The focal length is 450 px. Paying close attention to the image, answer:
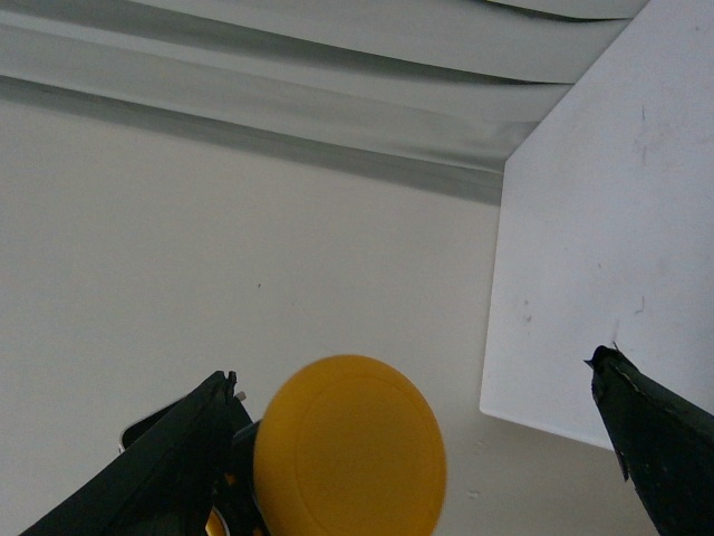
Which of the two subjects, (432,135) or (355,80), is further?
(432,135)

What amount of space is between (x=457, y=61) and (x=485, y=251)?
1.196ft

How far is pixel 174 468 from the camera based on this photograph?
0.244ft

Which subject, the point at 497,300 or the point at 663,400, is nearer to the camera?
the point at 663,400

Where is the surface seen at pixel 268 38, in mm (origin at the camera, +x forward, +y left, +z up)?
(582, 118, 309)

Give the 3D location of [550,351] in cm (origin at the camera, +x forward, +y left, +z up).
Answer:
(57.4, -25.0, -10.1)

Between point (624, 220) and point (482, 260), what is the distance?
371 millimetres

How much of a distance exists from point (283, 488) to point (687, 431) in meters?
0.068

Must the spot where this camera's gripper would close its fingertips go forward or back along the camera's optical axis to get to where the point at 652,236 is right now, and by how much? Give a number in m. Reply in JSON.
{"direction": "forward", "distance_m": 0.322}

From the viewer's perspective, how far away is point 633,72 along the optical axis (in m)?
0.488

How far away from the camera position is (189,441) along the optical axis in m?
0.078

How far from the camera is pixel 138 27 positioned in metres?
0.598

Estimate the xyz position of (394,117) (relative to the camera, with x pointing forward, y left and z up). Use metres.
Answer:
(0.740, -0.061, 0.260)

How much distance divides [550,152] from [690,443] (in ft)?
2.167

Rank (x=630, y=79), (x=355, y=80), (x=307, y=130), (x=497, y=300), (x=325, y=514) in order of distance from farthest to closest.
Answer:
(x=307, y=130)
(x=497, y=300)
(x=355, y=80)
(x=630, y=79)
(x=325, y=514)

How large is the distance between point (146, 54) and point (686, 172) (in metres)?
0.706

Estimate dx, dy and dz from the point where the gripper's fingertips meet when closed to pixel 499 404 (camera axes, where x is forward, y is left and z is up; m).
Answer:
(0.593, -0.214, -0.183)

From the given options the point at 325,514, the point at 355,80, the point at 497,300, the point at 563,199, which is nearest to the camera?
the point at 325,514

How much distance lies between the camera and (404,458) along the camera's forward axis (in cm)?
7.9

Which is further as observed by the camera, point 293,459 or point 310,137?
point 310,137

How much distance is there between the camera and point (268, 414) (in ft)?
0.267

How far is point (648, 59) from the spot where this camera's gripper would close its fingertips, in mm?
534

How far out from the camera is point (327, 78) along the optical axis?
2.143 feet

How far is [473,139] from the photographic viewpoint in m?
0.778

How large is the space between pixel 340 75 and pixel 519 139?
1.085ft

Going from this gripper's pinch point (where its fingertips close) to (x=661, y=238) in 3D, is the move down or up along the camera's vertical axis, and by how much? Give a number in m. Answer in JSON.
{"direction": "up", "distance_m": 0.055}

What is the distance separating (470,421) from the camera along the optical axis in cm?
77.6
